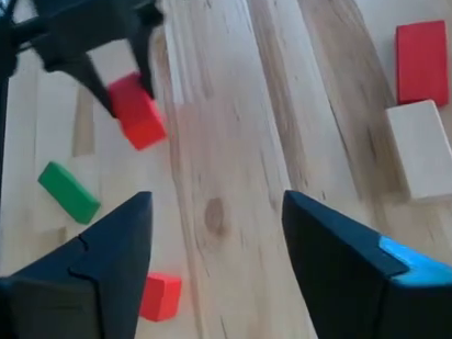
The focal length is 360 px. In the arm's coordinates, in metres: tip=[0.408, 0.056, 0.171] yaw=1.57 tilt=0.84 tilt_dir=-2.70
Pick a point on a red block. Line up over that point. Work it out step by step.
Red block: pixel (420, 37)
Where the gripper would land: (308, 252)
Gap right in the picture: about 0.099 m
Gap up in the picture: about 0.145 m
Picture right, in the arm's axes = (cos(yaw), sin(yaw)) = (cos(1.57), sin(1.57)) = (0.001, 1.000)
Picture up, in the arm's axes = (-sin(yaw), cos(yaw)) = (-1.000, 0.001)
Move = gap right * picture right + gap up * picture up = 0.099 * (0.001, 1.000) + 0.145 * (-1.000, 0.001) = (-0.145, 0.099) m
New position = tip + move = (0.408, 0.056) + (-0.145, 0.099) = (0.263, 0.155) m
Length of the move = sqrt((-0.145)^2 + 0.099^2) = 0.176 m
Already lined up (within 0.02 m)? 0.176 >= 0.02, so no
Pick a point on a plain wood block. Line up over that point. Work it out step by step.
Plain wood block: pixel (424, 149)
Where the gripper would land: (308, 252)
Gap right in the picture: about 0.081 m
Gap up in the picture: about 0.056 m
Picture right, in the arm's axes = (cos(yaw), sin(yaw)) = (cos(1.57), sin(1.57)) = (0.001, 1.000)
Picture up, in the arm's axes = (-sin(yaw), cos(yaw)) = (-1.000, 0.001)
Move = gap right * picture right + gap up * picture up = 0.081 * (0.001, 1.000) + 0.056 * (-1.000, 0.001) = (-0.056, 0.081) m
New position = tip + move = (0.408, 0.056) + (-0.056, 0.081) = (0.352, 0.137) m
Length of the move = sqrt((-0.056)^2 + 0.081^2) = 0.098 m
Already lined up (within 0.02 m)? 0.098 >= 0.02, so no
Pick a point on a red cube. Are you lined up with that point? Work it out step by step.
Red cube: pixel (135, 110)
Where the gripper would land: (308, 252)
Gap right in the picture: about -0.111 m
Gap up in the picture: about 0.107 m
Picture right, in the arm's axes = (cos(yaw), sin(yaw)) = (cos(1.57), sin(1.57)) = (0.001, 1.000)
Picture up, in the arm's axes = (-sin(yaw), cos(yaw)) = (-1.000, 0.001)
Move = gap right * picture right + gap up * picture up = -0.111 * (0.001, 1.000) + 0.107 * (-1.000, 0.001) = (-0.107, -0.111) m
New position = tip + move = (0.408, 0.056) + (-0.107, -0.111) = (0.301, -0.055) m
Length of the move = sqrt((-0.107)^2 + (-0.111)^2) = 0.154 m
Lined up (within 0.02 m)? 0.154 >= 0.02, so no
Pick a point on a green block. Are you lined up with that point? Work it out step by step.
Green block: pixel (57, 181)
Where the gripper would land: (308, 252)
Gap right in the picture: about -0.230 m
Gap up in the picture: about 0.074 m
Picture right, in the arm's axes = (cos(yaw), sin(yaw)) = (cos(1.57), sin(1.57)) = (0.001, 1.000)
Picture up, in the arm's axes = (-sin(yaw), cos(yaw)) = (-1.000, 0.001)
Move = gap right * picture right + gap up * picture up = -0.230 * (0.001, 1.000) + 0.074 * (-1.000, 0.001) = (-0.074, -0.230) m
New position = tip + move = (0.408, 0.056) + (-0.074, -0.230) = (0.334, -0.174) m
Length of the move = sqrt((-0.074)^2 + (-0.230)^2) = 0.242 m
Lined up (within 0.02 m)? 0.242 >= 0.02, so no
